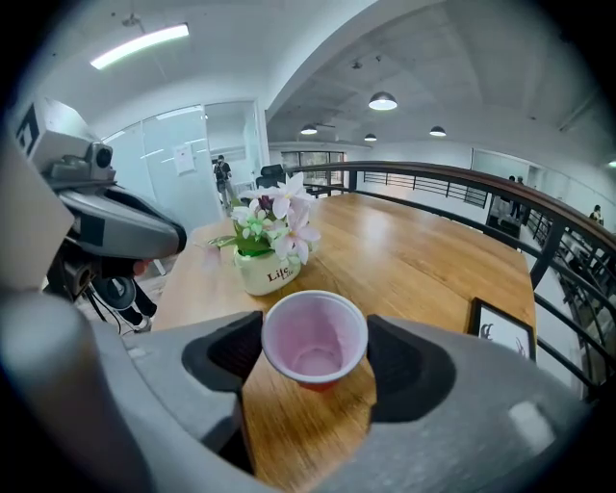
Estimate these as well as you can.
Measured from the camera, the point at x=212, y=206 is 2.49 m away.
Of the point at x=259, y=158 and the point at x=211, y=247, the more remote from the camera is the point at x=259, y=158.
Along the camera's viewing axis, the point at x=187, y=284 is 0.28 m out.
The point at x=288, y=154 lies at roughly 5.21 m from the camera.
